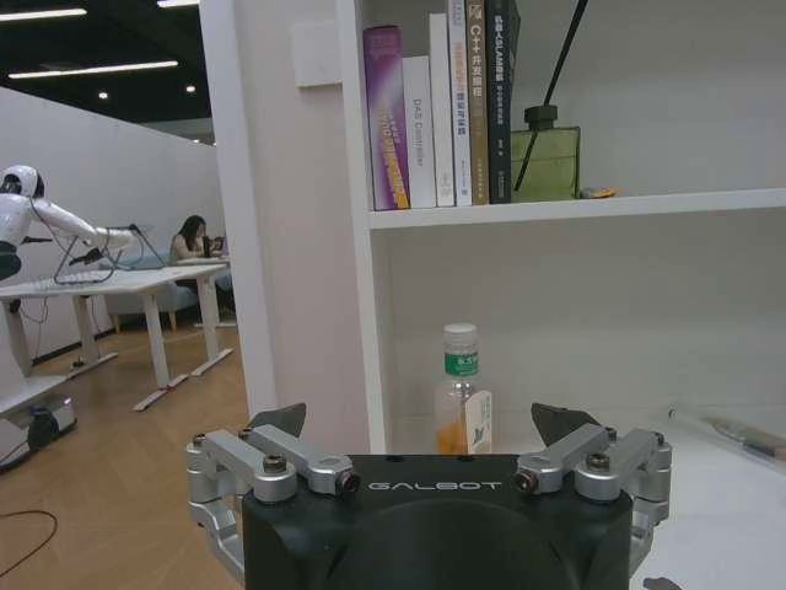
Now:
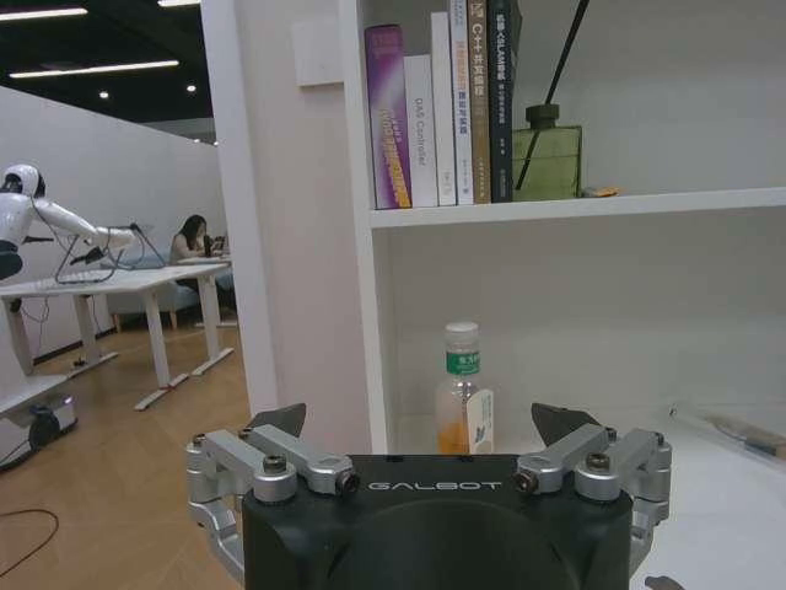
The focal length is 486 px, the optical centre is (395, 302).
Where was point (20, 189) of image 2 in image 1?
[19, 190]
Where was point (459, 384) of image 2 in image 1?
[458, 385]
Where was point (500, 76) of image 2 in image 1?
[498, 78]
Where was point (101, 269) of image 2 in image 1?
[100, 270]
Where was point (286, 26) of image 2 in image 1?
[285, 27]
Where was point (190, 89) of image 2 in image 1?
[190, 89]
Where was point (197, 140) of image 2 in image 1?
[196, 141]
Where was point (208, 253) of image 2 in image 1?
[207, 254]
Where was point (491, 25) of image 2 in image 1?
[490, 26]
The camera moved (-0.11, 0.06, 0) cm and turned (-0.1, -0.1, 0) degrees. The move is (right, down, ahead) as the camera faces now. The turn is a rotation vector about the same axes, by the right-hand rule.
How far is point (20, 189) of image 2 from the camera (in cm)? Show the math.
Match in image 1: (19, 190)
Lens distortion: small
With the camera's turn undone = (19, 190) rotated by (0.1, 0.1, 0) degrees = (20, 189)
Parallax in x = 20 − 20 = 0 px, too small to triangulate
Estimated depth ≈ 242.9 cm
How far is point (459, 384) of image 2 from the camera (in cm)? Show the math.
Match in image 1: (458, 385)
Lens distortion: small
With the camera's turn undone = (458, 385) rotated by (0.1, 0.1, 0) degrees = (459, 384)
Parallax in x = 459 − 459 = 0 px, too small to triangulate
Estimated depth ≈ 58.0 cm
